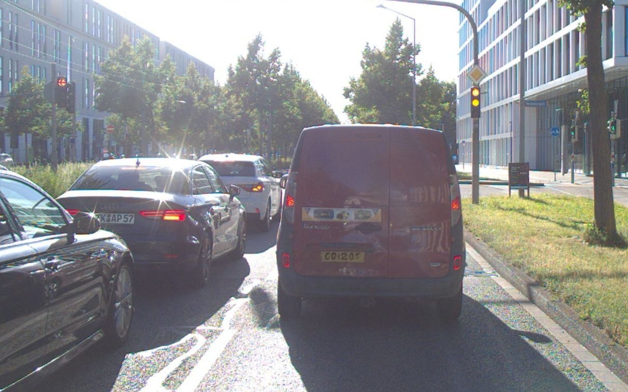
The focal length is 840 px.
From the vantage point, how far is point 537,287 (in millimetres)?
9134

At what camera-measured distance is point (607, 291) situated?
838cm

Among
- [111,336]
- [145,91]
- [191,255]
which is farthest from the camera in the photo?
[145,91]

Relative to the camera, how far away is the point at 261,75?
68.3 m

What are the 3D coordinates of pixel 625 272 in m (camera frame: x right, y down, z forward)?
(3.70, 0.87, 9.79)

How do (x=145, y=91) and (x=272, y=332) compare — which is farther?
(x=145, y=91)

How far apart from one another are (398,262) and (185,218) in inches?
110

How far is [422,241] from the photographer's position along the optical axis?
745 cm

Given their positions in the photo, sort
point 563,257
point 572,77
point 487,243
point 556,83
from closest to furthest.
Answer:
point 563,257 < point 487,243 < point 572,77 < point 556,83

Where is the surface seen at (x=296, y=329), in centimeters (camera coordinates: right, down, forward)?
(-15, 112, 752)

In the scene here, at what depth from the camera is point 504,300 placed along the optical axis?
9.18 meters

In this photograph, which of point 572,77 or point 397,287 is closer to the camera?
point 397,287

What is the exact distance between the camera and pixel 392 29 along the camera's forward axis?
2673 inches

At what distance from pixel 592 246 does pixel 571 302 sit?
4.58 metres

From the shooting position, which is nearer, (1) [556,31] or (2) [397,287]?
(2) [397,287]

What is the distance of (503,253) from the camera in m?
12.1

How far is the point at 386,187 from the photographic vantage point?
7574mm

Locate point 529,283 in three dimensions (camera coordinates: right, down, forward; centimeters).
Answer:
(248, 96, 956)

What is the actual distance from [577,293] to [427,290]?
6.50 feet

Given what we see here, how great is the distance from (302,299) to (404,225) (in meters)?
1.20

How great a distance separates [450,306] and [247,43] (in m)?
63.3

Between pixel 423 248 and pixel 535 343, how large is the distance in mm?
1250

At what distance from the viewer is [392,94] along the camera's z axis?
6609 cm
